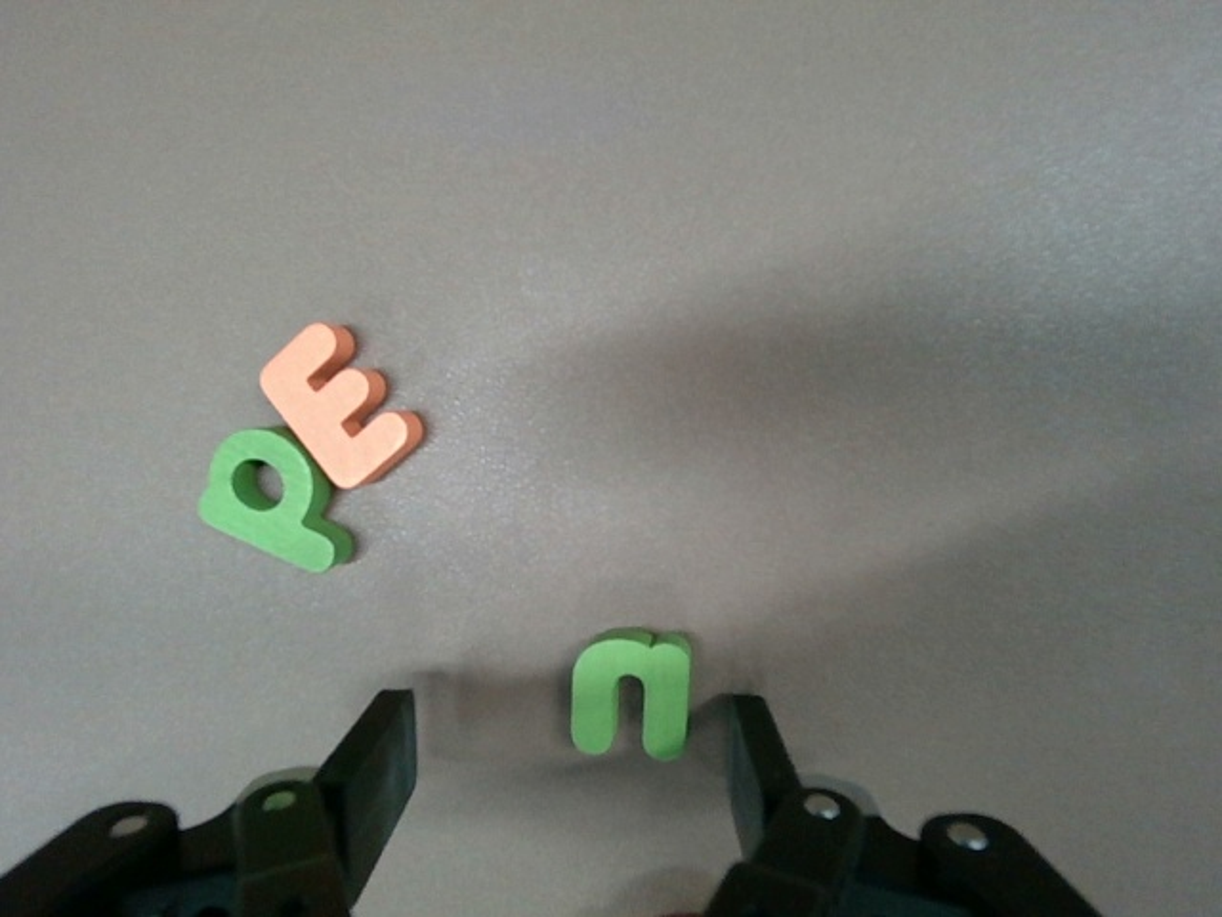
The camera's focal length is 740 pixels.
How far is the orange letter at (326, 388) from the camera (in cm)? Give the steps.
True size ≈ 3.3 cm
Endpoints: (288, 342), (389, 466)
Apparent size = √((389 − 288)² + (466 − 342)²) = 160 px
Distance from the camera = focal length × true size ÷ apparent size = 740 × 3.3 ÷ 160 = 15.3 cm
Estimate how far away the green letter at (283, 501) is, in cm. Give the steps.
True size ≈ 2.3 cm
Endpoints: (261, 550), (306, 454)
Apparent size = √((306 − 261)² + (550 − 454)²) = 106 px
Distance from the camera = focal length × true size ÷ apparent size = 740 × 2.3 ÷ 106 = 16.1 cm
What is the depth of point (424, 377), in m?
0.156
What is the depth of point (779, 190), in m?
0.144
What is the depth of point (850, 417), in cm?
14.5
